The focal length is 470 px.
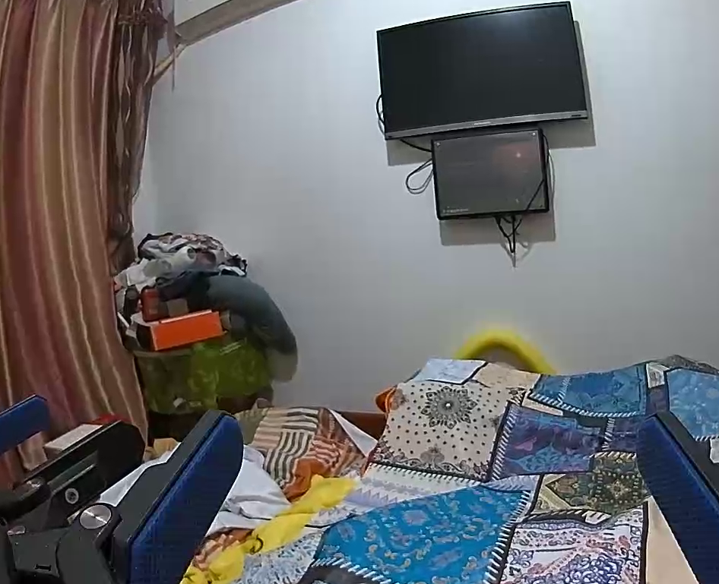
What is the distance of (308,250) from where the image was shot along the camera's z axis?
1.957 m

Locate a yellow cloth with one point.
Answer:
(268, 551)

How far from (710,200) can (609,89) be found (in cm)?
53.3

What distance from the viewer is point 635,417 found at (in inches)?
31.00

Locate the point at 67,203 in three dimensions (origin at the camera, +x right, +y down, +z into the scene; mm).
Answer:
(-1283, -369, 1727)

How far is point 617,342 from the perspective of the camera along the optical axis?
58.97 inches

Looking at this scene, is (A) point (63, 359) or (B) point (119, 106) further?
(B) point (119, 106)

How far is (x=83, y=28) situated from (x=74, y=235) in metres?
1.037

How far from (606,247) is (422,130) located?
771mm

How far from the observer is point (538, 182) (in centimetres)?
145.4

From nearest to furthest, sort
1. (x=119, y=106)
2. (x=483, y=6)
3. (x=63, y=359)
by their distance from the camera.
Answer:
(x=483, y=6) < (x=63, y=359) < (x=119, y=106)

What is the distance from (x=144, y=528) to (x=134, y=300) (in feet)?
6.436

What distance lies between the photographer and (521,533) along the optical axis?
0.487 metres

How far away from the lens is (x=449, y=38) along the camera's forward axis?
1492 millimetres

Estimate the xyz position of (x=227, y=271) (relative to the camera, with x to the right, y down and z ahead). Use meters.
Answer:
(-0.553, -0.083, 1.911)

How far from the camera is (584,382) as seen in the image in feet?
3.097

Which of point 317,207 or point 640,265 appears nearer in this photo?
point 640,265

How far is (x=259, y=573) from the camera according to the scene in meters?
0.508
